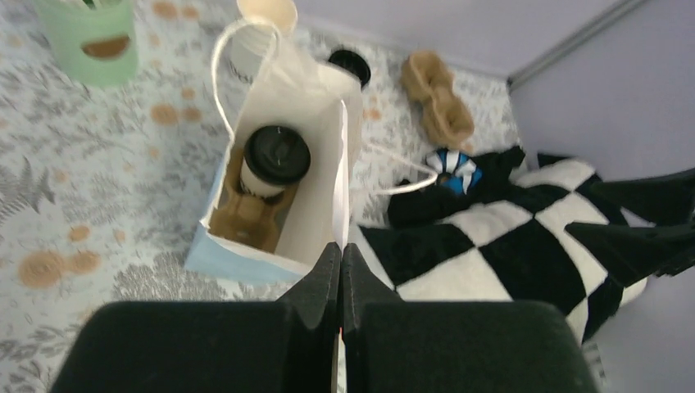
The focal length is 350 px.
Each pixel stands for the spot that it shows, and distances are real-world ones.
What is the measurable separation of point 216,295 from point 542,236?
52.9 cm

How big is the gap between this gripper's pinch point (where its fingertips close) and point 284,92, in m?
0.320

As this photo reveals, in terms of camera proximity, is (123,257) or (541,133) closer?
(123,257)

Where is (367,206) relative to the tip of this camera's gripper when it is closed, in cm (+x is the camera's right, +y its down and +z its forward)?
(3.7, -0.7, 52.2)

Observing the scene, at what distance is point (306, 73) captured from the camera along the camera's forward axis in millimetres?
388

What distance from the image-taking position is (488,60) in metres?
0.956

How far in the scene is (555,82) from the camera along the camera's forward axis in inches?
37.23

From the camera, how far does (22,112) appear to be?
0.468 m

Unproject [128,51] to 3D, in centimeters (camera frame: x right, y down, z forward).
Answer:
(-31.0, -20.8, 48.8)

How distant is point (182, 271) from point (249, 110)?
24.9 centimetres

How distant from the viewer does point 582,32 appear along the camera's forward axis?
2.846ft

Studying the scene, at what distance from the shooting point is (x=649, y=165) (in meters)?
0.763

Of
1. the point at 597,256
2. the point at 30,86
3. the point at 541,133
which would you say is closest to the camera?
the point at 597,256

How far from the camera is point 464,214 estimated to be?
619 mm

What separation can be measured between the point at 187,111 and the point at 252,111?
0.624 feet

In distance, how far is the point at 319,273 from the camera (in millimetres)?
104

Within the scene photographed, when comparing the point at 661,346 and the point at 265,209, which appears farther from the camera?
the point at 661,346

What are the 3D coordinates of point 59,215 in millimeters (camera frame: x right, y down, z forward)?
(-377, 20, 453)

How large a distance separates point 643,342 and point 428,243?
615mm

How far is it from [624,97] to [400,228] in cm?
63.2

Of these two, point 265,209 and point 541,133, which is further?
point 541,133

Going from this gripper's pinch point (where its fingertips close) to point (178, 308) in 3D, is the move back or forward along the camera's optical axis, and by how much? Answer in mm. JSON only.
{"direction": "back", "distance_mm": 116}

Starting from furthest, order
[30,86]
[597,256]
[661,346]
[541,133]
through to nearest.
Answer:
1. [541,133]
2. [661,346]
3. [30,86]
4. [597,256]

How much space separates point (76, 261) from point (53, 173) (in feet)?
0.406

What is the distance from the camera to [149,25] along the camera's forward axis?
22.91 inches

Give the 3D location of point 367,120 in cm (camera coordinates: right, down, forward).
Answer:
(3.8, -16.6, 73.4)

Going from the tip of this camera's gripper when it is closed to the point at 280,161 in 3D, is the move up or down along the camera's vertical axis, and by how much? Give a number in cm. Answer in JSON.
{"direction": "up", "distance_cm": 6.9}
